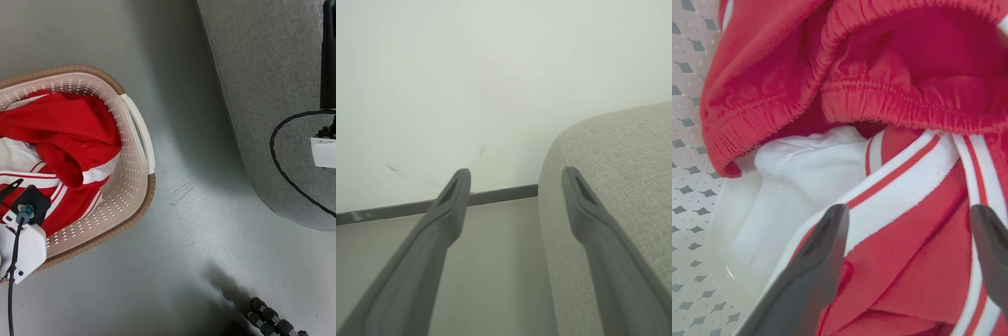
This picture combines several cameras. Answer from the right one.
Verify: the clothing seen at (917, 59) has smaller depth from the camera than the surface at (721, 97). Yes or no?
Yes.
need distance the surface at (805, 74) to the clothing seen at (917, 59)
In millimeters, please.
56 mm.
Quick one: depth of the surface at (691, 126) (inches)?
8.4 in.
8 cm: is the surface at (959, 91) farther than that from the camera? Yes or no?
Yes.
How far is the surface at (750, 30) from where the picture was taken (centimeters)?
16.2 cm.
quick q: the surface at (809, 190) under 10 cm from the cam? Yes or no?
No.
